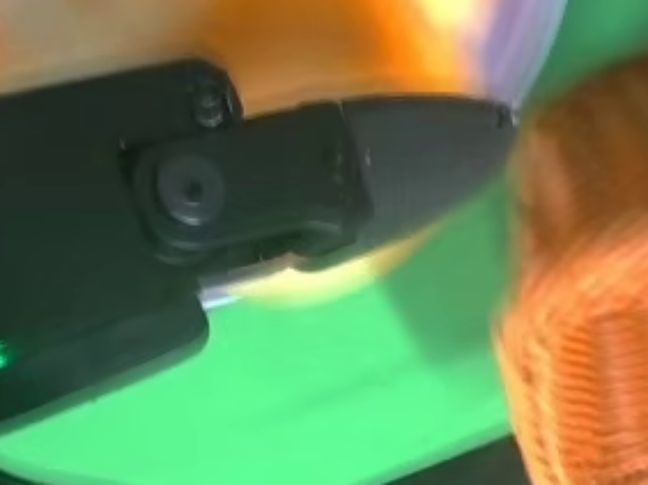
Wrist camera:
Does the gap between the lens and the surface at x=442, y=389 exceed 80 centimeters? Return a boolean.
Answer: False
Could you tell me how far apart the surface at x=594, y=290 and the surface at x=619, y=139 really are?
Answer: Close to 5.4 centimeters.
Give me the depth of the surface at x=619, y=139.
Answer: Somewhere near 24.3 centimeters.
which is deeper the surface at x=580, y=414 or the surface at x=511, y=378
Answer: That's the surface at x=580, y=414.
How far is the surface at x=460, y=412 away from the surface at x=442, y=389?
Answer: Close to 3.1 centimeters.
